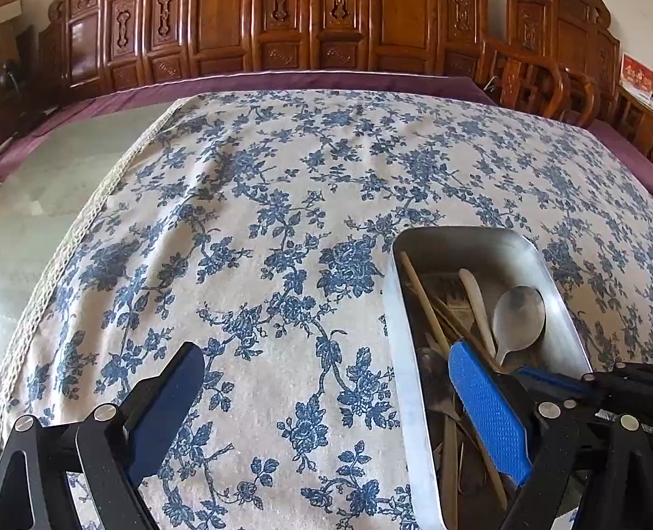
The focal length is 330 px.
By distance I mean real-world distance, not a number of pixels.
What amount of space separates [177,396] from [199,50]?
1.363 meters

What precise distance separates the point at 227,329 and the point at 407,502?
174mm

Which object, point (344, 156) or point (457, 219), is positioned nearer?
point (457, 219)

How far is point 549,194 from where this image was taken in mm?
359

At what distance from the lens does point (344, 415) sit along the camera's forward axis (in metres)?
0.192

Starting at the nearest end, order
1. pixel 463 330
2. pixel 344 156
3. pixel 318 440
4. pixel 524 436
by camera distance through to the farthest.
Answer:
pixel 524 436
pixel 318 440
pixel 463 330
pixel 344 156

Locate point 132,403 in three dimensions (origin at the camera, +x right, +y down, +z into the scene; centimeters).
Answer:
(-5.5, 4.0, 7.5)

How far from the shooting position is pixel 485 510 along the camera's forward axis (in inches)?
5.60

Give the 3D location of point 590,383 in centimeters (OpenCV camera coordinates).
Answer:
(14.7, 6.8, 12.9)

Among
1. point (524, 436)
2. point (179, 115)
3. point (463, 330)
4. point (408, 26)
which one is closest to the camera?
point (524, 436)

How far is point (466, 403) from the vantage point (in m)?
0.098

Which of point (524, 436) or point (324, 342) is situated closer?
point (524, 436)

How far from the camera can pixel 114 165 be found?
397mm

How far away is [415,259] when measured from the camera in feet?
0.804

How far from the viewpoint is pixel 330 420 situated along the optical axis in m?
0.190

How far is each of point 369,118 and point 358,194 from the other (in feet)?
0.703

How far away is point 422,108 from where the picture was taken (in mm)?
526

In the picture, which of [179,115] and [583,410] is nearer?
[583,410]

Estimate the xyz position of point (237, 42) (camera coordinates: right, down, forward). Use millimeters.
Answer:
(-346, -852, 1006)

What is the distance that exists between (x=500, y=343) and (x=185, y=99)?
0.666m

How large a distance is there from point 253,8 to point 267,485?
136.0cm

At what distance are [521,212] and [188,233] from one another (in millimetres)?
369

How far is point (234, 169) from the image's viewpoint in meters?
0.377
